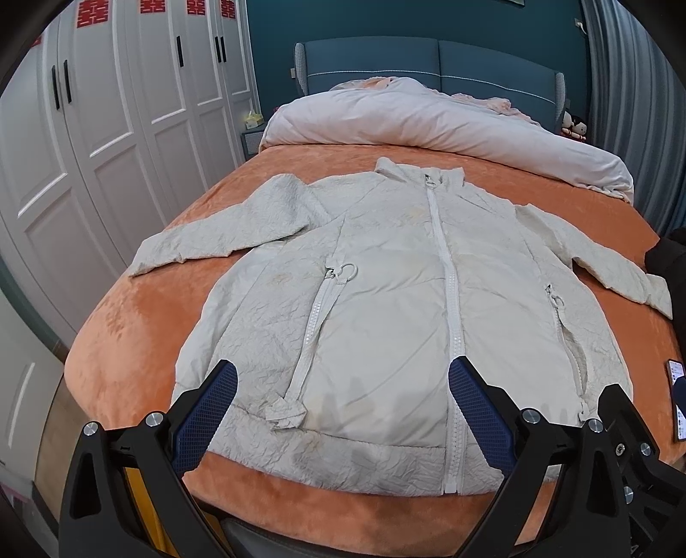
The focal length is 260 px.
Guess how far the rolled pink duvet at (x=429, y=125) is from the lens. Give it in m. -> 0.776 meters
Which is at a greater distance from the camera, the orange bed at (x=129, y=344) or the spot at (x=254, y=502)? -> The orange bed at (x=129, y=344)
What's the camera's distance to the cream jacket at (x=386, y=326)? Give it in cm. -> 25.9 centimeters
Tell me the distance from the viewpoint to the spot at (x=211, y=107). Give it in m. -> 1.224 meters
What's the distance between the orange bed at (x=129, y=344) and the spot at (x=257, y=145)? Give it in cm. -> 177.8 centimeters
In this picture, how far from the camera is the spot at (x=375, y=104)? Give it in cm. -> 81.1 centimeters
